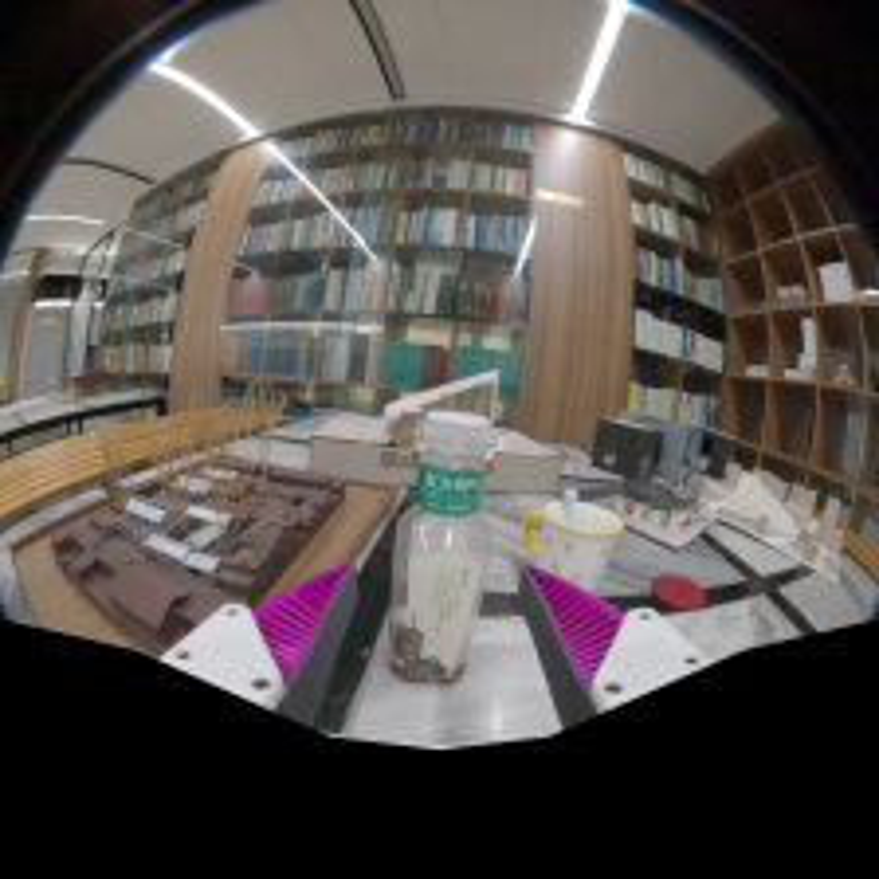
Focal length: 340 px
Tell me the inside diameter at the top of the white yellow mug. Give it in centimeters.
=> 9cm
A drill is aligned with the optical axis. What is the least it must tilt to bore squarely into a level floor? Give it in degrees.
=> 79°
